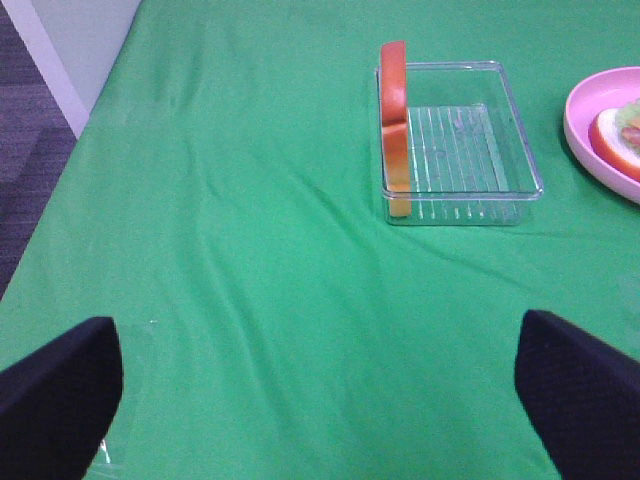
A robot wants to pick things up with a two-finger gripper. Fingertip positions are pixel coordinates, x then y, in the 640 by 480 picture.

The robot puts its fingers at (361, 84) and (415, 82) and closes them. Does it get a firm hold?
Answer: No

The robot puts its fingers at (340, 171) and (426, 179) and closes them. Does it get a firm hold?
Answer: No

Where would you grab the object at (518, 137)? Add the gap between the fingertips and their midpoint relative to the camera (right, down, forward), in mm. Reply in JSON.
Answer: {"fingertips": [[486, 158], [540, 154]], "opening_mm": 52, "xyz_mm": [188, -60, 479]}

